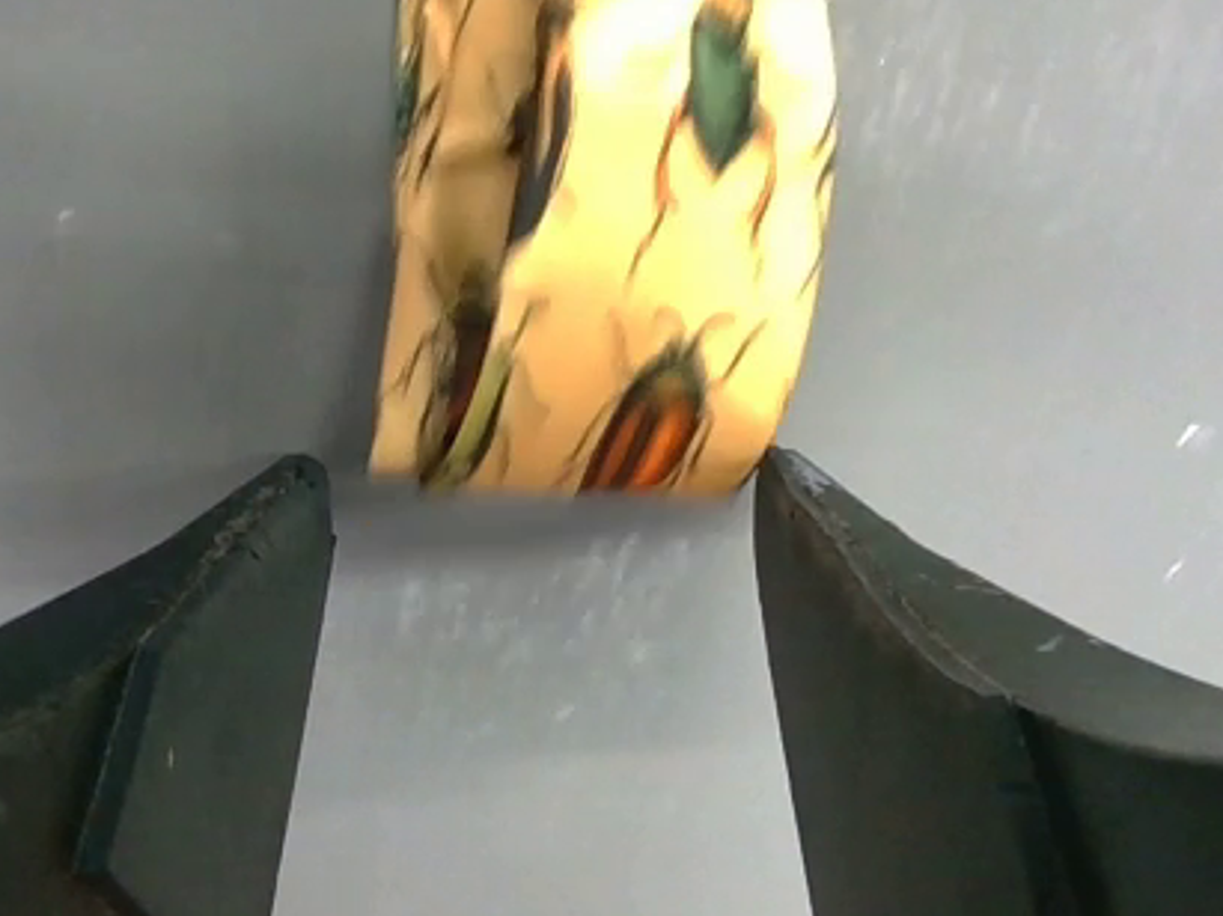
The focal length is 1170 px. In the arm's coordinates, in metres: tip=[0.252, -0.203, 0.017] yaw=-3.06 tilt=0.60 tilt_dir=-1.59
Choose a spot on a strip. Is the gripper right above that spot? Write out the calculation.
Strip: at (617, 90)
Going straight down, the gripper lands at: (535, 463)
Offset right in the image ≈ 0.007 m
Offset up in the image ≈ 0.051 m
Image right, in the arm's axes = (cos(yaw), sin(yaw)) = (cos(-3.06), sin(-3.06)) = (-0.997, -0.082)
Image up, in the arm's axes = (-sin(yaw), cos(yaw)) = (0.082, -0.997)
Move = offset right * image right + offset up * image up = 0.007 * (-0.997, -0.082) + 0.051 * (0.082, -0.997) = (-0.003, -0.051) m
Goal = tip + move = (0.252, -0.203) + (-0.003, -0.051) = (0.249, -0.254) m
Length of the move = sqrt((-0.003)^2 + (-0.051)^2) = 0.051 m
Lined up (within 0.02 m)? 0.051 >= 0.02, so no
